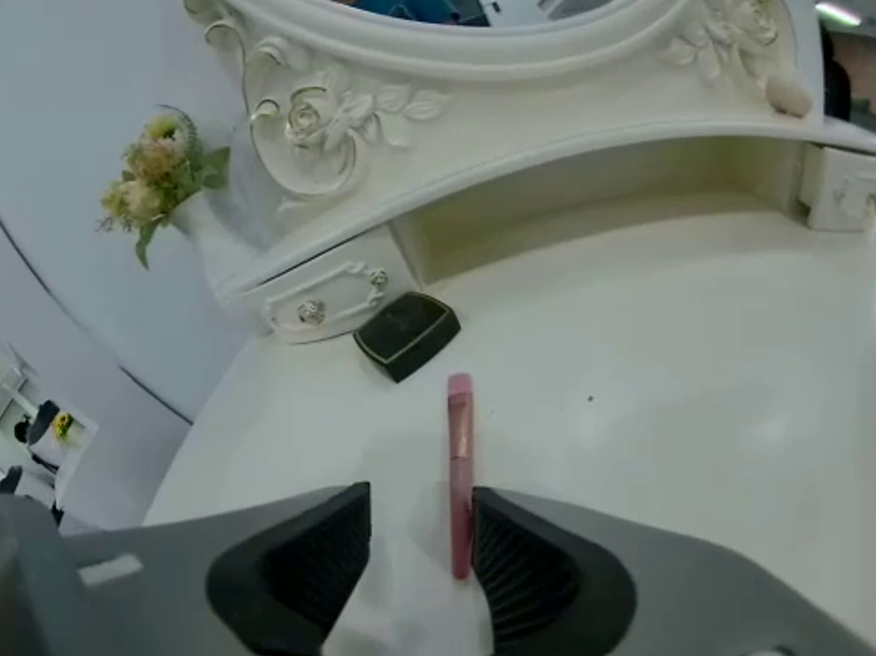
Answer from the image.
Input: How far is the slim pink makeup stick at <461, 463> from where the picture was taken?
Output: 0.122 meters
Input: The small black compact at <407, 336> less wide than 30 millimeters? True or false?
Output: false
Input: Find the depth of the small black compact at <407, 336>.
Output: 0.187 meters
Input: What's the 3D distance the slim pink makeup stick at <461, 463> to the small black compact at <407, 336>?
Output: 0.095 meters
